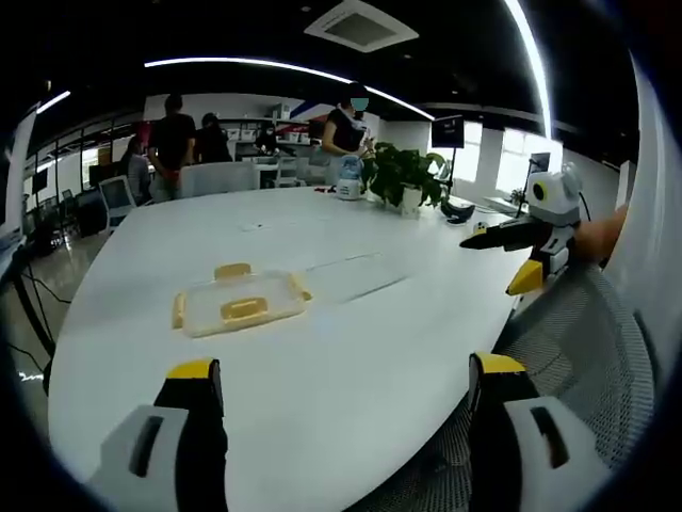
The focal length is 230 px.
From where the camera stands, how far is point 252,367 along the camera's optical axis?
0.663 feet

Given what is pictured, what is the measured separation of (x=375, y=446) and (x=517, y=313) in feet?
1.087

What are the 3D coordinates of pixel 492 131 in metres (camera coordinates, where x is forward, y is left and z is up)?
(4.174, -3.753, 3.149)

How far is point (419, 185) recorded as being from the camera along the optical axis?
811 millimetres

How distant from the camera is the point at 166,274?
321 millimetres

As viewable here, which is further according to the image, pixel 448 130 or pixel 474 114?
pixel 474 114

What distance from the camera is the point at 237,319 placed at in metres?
0.242

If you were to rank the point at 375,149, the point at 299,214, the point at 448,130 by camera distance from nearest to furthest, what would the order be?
the point at 299,214
the point at 375,149
the point at 448,130

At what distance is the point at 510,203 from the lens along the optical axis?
3.439 meters

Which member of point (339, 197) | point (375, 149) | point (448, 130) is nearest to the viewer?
point (375, 149)

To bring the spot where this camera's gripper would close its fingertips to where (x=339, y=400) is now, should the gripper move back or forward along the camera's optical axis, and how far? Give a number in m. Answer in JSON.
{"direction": "forward", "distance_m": 0.059}

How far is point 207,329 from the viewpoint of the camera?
0.235 m

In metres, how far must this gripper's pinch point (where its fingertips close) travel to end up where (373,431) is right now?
0.112

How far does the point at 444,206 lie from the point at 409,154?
12.12 inches

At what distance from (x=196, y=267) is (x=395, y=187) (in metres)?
0.718

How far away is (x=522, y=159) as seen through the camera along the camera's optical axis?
12.619 ft

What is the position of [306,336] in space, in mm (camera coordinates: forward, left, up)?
(258, 47, -97)

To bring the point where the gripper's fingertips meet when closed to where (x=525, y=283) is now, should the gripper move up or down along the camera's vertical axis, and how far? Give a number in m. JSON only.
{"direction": "up", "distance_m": 0.023}

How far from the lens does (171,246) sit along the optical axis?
16.48 inches

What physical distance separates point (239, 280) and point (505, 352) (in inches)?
16.83

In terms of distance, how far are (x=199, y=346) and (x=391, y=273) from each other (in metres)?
0.345

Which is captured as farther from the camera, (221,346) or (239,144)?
(239,144)

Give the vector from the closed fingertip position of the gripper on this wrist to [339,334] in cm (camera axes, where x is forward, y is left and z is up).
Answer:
(14.3, 0.5, -4.7)

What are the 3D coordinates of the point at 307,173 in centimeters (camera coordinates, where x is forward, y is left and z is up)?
(277.3, 49.3, 106.9)

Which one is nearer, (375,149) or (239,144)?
(375,149)

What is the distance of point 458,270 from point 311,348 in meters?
0.381

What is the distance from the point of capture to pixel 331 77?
11.229ft
